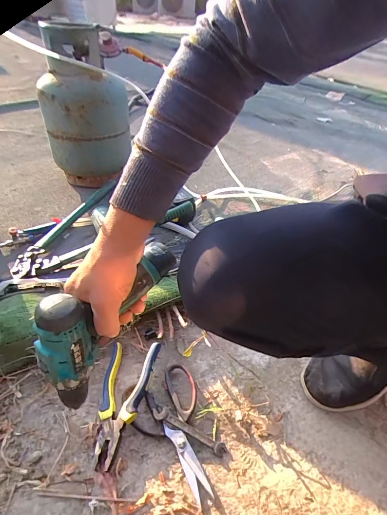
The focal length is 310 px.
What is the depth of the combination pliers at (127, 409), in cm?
47.4
